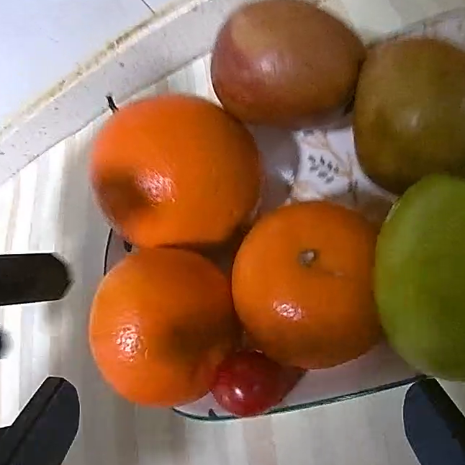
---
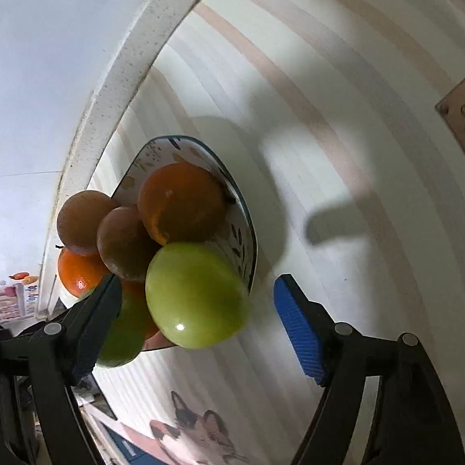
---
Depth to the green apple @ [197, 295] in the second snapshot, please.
12.6 centimetres
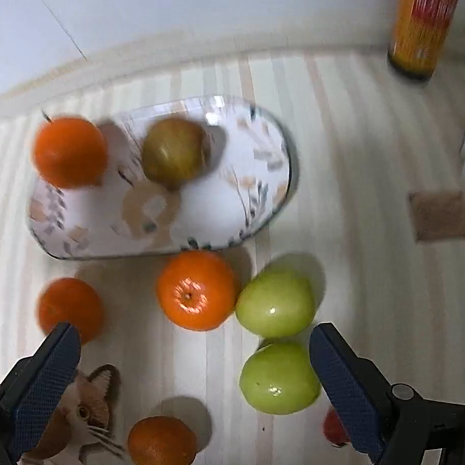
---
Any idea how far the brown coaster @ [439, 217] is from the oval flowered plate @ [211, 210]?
23.1 centimetres
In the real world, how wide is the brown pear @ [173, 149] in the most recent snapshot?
6.1 centimetres
